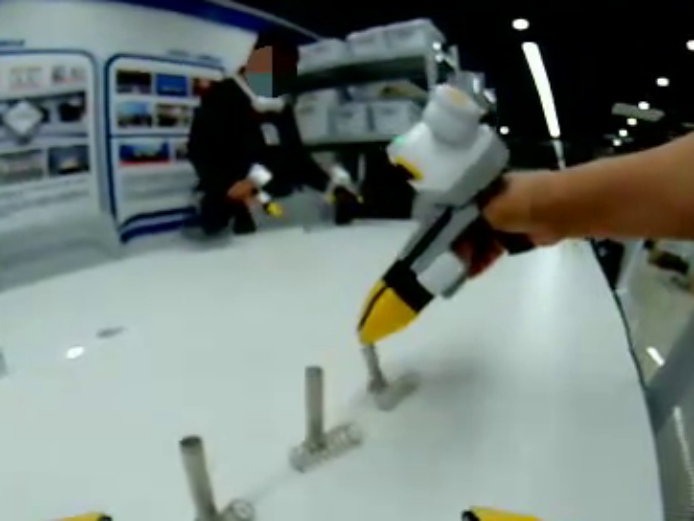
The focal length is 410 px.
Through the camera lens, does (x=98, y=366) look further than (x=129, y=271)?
No

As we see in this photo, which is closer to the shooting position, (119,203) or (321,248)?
(321,248)

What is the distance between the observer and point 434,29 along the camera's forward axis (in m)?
2.28

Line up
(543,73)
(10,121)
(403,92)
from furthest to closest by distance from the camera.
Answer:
(543,73) → (403,92) → (10,121)

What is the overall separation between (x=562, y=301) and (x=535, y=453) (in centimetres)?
44.3

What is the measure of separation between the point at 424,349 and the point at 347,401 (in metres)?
0.14

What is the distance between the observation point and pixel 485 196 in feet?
0.93

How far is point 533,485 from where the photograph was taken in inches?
8.22

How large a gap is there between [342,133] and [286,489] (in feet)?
9.33

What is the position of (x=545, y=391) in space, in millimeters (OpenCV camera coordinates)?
(186, 110, 327)

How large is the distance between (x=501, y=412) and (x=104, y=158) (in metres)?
2.36

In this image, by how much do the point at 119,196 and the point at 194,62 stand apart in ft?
3.60

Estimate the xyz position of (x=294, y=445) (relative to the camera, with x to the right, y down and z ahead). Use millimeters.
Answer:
(-33, 123, 250)

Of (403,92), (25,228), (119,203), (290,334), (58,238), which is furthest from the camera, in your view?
(403,92)

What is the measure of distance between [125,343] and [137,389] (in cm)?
13.0

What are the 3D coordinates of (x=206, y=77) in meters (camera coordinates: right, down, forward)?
(-0.915, -1.318, 2.528)

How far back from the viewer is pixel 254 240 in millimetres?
1250

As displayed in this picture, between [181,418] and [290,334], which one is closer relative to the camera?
[181,418]

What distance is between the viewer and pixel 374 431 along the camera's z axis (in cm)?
27.2

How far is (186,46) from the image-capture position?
2.36 m

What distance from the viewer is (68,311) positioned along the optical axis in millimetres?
549

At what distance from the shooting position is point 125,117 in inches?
81.38

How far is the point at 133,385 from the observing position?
322 millimetres
